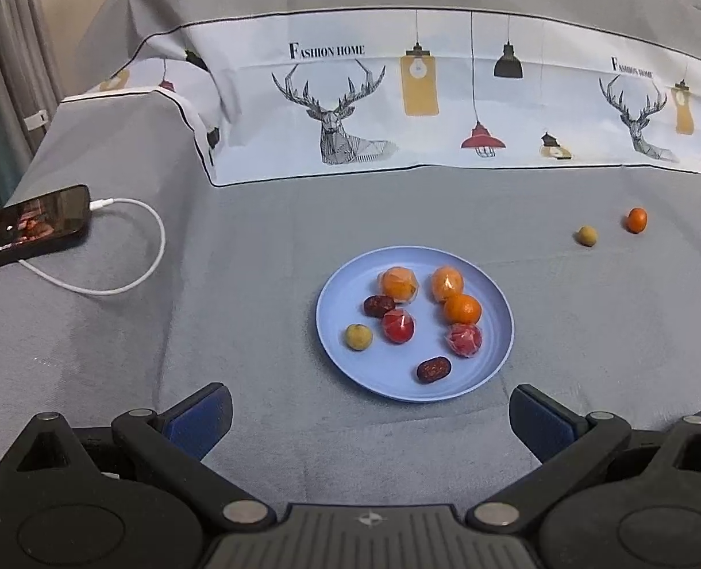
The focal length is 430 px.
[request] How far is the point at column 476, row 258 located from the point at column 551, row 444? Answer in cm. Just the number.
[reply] 41.9
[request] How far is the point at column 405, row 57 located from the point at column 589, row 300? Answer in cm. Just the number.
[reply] 49.0
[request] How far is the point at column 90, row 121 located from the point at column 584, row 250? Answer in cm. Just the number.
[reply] 66.3
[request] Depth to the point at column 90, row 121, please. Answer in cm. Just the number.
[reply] 43.5
